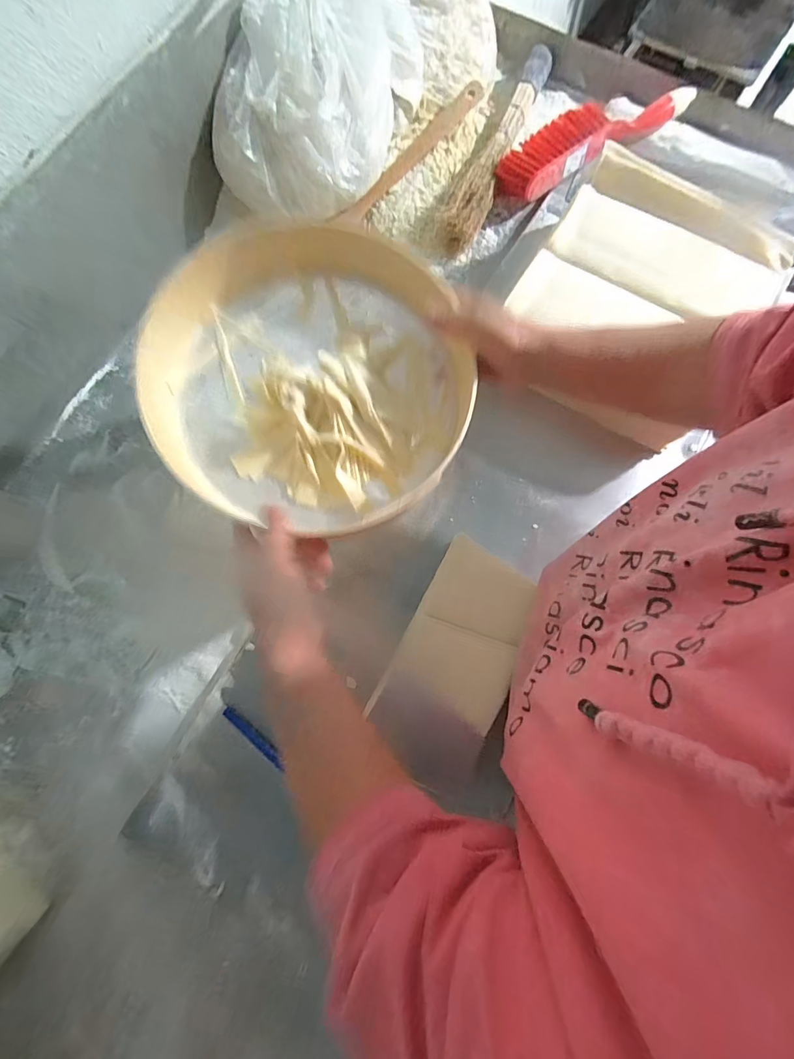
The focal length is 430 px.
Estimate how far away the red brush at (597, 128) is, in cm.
61.9
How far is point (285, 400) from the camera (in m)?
0.378
